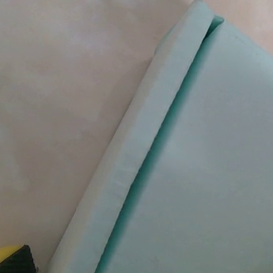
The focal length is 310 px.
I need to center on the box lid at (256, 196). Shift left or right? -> Right
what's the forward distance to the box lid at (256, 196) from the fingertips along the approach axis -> 0.008 meters
